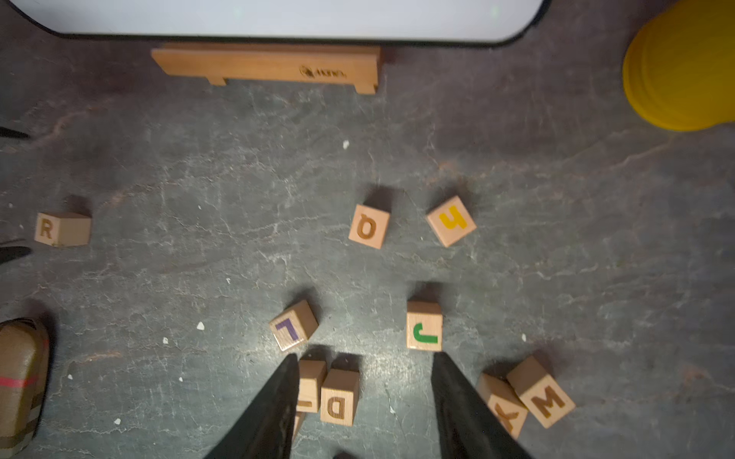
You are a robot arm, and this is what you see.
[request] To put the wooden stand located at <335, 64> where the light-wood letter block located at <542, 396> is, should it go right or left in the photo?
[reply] right
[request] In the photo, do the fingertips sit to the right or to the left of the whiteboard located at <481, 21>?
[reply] left
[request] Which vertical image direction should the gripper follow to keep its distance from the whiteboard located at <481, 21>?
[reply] down
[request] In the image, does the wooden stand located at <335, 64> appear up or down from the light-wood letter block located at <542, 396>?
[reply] up
